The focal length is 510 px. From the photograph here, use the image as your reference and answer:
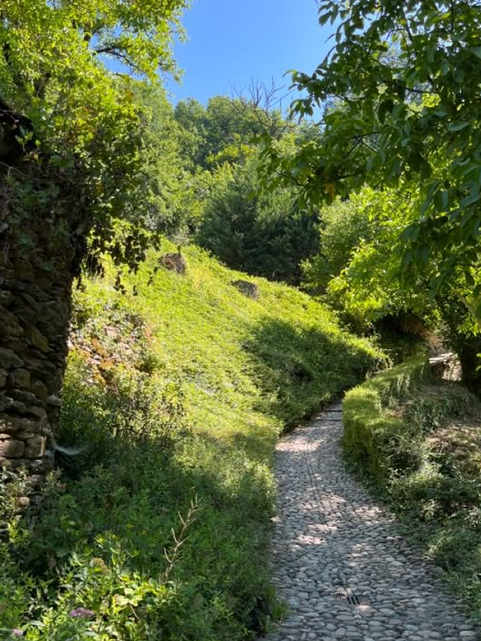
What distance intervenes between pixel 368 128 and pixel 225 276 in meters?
17.3

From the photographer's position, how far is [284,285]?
24.6 metres

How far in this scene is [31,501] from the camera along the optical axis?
12.2ft

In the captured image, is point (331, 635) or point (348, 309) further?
point (348, 309)

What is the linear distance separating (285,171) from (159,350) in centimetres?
745

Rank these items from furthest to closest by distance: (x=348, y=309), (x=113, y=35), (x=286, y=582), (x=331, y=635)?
(x=348, y=309) > (x=113, y=35) > (x=286, y=582) > (x=331, y=635)

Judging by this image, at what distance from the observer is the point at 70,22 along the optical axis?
8.19 m

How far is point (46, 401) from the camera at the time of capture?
4.16 metres

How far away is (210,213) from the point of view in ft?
106

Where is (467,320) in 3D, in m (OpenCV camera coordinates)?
(5.15, -0.01, 11.19)

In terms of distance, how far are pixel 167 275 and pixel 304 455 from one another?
798cm

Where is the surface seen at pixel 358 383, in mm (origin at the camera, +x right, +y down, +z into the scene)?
(4431, 2346, 18557)

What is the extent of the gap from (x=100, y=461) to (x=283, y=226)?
89.3ft

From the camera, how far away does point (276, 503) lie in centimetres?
745

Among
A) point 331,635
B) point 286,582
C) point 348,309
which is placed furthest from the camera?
point 348,309

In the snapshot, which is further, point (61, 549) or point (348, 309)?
point (348, 309)

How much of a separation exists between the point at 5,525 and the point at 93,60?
299 inches

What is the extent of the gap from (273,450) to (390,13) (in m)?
8.09

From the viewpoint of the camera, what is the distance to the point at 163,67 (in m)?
11.0

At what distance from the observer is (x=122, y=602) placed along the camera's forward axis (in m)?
2.82

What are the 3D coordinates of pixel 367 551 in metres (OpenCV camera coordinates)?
(1.53, 2.77, 5.85)

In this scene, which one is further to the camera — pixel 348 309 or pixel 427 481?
pixel 348 309

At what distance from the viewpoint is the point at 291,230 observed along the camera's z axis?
3049 centimetres
